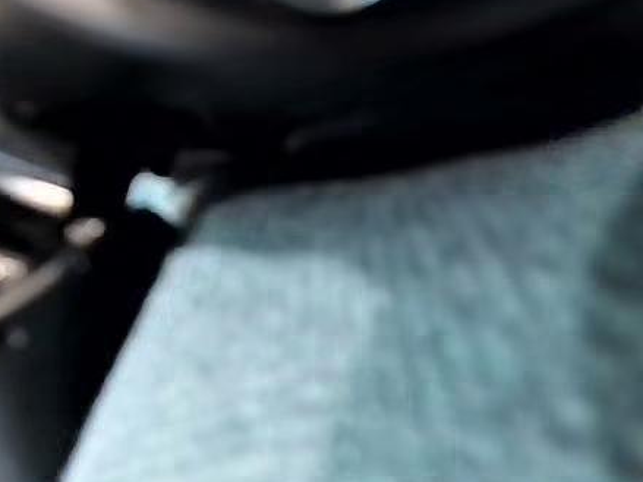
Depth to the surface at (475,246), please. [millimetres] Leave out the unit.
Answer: 80
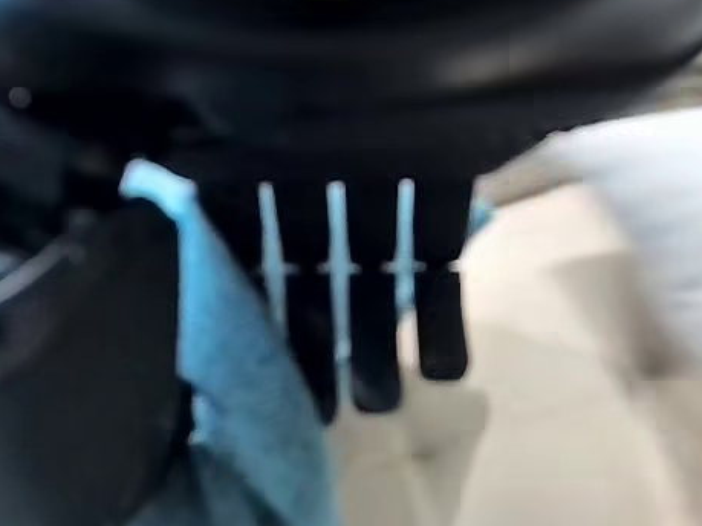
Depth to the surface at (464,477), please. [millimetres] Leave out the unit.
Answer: 346
